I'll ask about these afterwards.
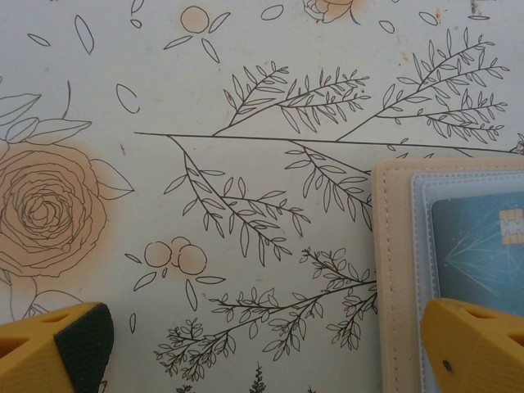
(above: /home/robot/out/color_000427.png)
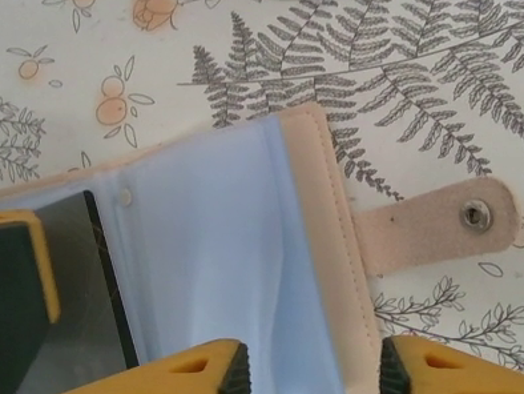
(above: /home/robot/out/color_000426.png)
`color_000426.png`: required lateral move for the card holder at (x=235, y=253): left
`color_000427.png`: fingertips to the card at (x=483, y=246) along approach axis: 16 millimetres
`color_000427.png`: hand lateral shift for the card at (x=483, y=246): 69 millimetres right
